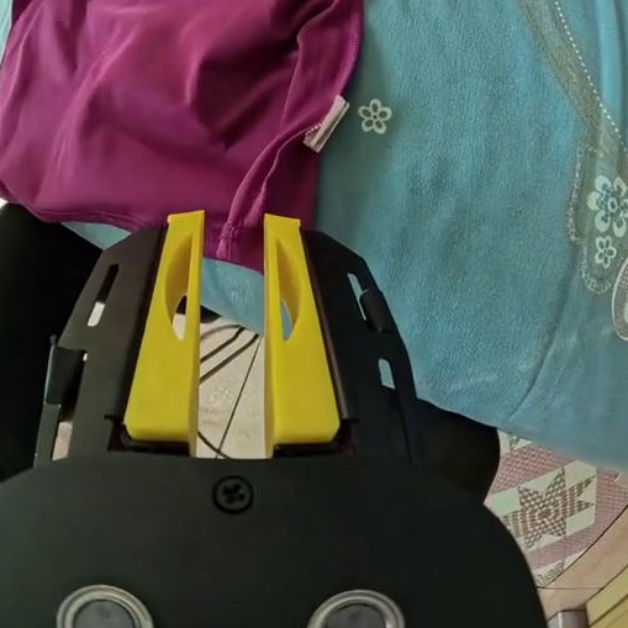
depth of the surface at [470, 428] (centimeters):
21.4
the surface at [314, 53] depth estimate (centimeters):
16.8
dist the surface at [314, 53] to the surface at [25, 109] (centimeters):
32.1
closest between the surface at [36, 52] and the surface at [265, 179]:
surface at [265, 179]
the surface at [70, 70] camera depth (centimeters):
21.4
